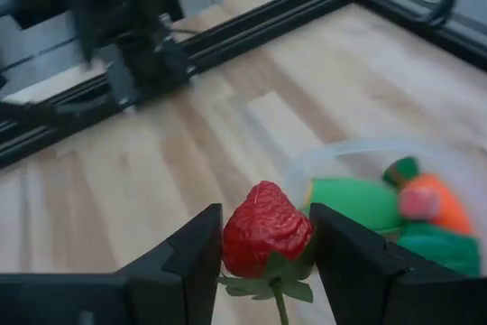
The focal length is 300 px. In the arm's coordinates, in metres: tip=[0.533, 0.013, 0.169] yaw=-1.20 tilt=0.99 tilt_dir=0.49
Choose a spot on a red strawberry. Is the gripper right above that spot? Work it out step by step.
Red strawberry: at (265, 229)
Going straight down, the gripper lands at: (267, 214)
Gap right in the image ≈ -0.001 m
Gap up in the image ≈ -0.013 m
Image right, in the arm's axes = (cos(yaw), sin(yaw)) = (cos(-1.20), sin(-1.20)) = (0.362, -0.932)
Image up, in the arm's axes = (-sin(yaw), cos(yaw)) = (0.932, 0.362)
Move = gap right · image right + gap up · image up = -0.001 · (0.362, -0.932) + (-0.013) · (0.932, 0.362) = (-0.012, -0.004) m
Target = tip + move = (0.533, 0.013) + (-0.012, -0.004) = (0.521, 0.009) m
Length of the move = √((-0.012)² + (-0.004)²) = 0.013 m
Lined up (within 0.02 m)? 0.013 < 0.02, so yes
